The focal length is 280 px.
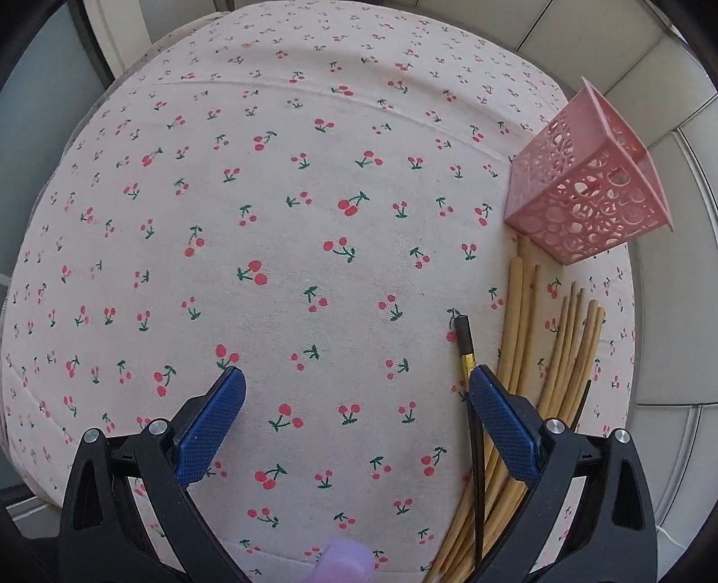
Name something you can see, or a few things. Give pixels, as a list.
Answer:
- pink perforated holder (588, 189)

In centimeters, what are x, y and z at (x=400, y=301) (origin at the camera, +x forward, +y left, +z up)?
(14.4, -2.2, -0.4)

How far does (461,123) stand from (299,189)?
0.144 metres

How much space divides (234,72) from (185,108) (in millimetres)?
56

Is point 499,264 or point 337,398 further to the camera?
point 499,264

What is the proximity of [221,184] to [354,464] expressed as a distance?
0.174 meters

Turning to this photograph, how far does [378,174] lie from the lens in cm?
15.9

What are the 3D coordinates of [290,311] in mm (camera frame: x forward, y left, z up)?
(134, 34, -9)

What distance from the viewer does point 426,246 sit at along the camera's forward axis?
0.503 ft

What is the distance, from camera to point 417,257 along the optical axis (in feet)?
0.495

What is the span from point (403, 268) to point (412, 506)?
0.453 ft

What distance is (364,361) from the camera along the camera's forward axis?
0.135 meters

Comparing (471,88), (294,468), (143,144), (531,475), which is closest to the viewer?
(531,475)

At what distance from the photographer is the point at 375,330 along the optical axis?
0.457ft

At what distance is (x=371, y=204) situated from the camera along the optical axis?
0.154m

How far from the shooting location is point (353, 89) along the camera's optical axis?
173 mm

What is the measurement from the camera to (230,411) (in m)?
0.096

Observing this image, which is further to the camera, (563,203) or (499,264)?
(499,264)
